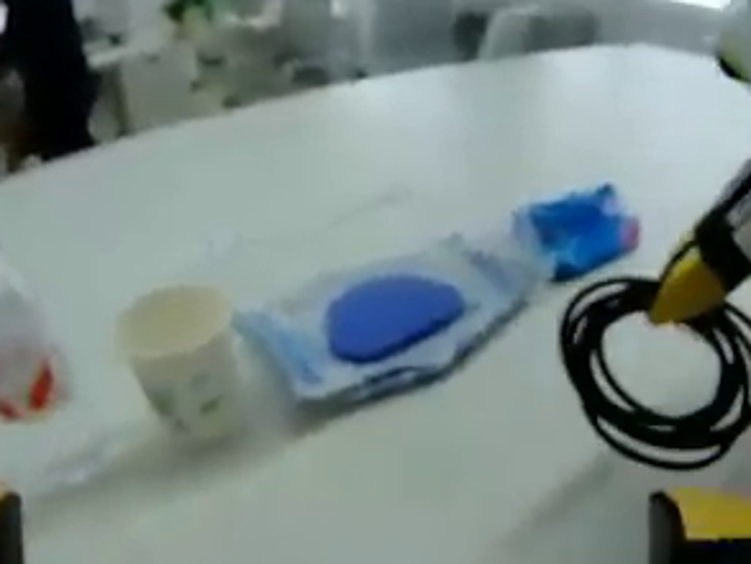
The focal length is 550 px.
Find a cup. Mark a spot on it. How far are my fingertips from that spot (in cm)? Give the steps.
Where the fingertips would meet: at (321, 478), depth ≈ 12.4 cm
Cup: at (175, 326), depth ≈ 30.5 cm
Ahead = object depth − fingertip depth = 30.5 − 12.4 = 18.1 cm
Right of the fingertips ≈ -8.8 cm
Down from the fingertips ≈ -1.7 cm
Distance = √(ahead² + right² + down²) = √(18.1² + (-8.8)² + (-1.7)²) = 20.2 cm
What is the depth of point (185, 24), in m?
3.058
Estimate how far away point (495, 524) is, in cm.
24.3
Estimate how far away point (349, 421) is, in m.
0.319
